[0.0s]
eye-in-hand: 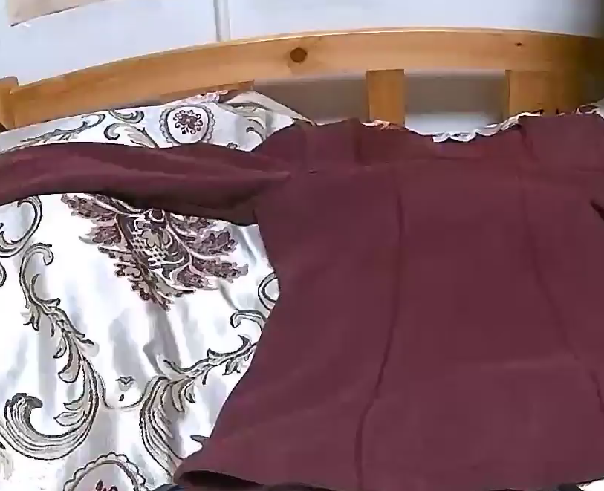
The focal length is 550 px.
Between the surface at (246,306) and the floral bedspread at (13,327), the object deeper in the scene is the surface at (246,306).
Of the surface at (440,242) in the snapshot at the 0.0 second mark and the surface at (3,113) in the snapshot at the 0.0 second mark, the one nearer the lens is the surface at (440,242) in the snapshot at the 0.0 second mark.
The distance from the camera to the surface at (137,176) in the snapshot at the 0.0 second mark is 49.5 cm.
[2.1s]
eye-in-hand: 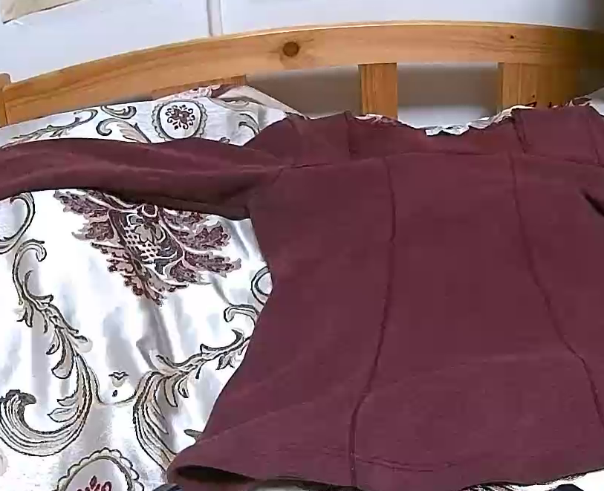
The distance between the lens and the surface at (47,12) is 67.2 cm.
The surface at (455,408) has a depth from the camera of 27.8 cm.
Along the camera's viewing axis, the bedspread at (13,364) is 32.2 cm out.
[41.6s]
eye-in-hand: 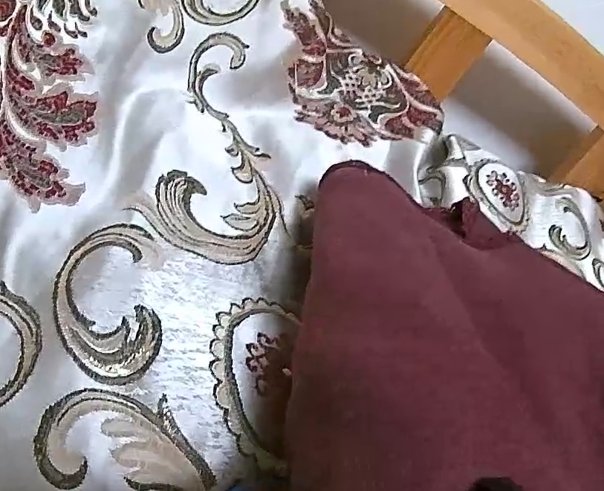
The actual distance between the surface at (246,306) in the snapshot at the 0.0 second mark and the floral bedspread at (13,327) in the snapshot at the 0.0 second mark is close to 18.3 cm.
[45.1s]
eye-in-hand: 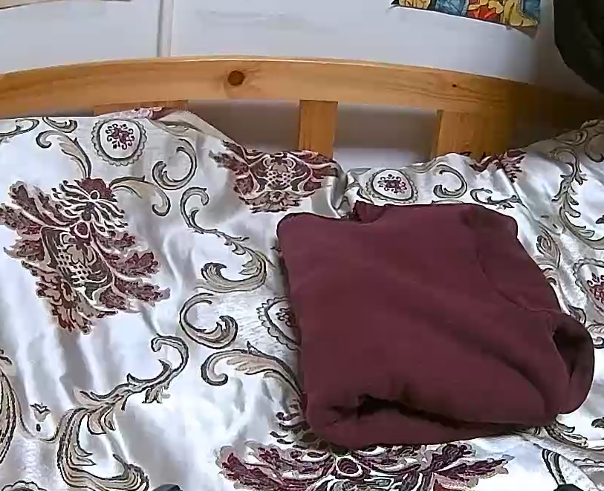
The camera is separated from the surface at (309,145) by 71.2 cm.
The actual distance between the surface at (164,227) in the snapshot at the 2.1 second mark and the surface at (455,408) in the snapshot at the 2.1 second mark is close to 31.8 cm.
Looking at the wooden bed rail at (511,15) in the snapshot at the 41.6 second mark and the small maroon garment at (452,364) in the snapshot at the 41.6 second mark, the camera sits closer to the small maroon garment.
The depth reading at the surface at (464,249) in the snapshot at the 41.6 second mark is 25.4 cm.
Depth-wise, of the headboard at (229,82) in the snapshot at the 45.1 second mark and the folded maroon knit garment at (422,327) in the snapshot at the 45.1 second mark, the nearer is the folded maroon knit garment.
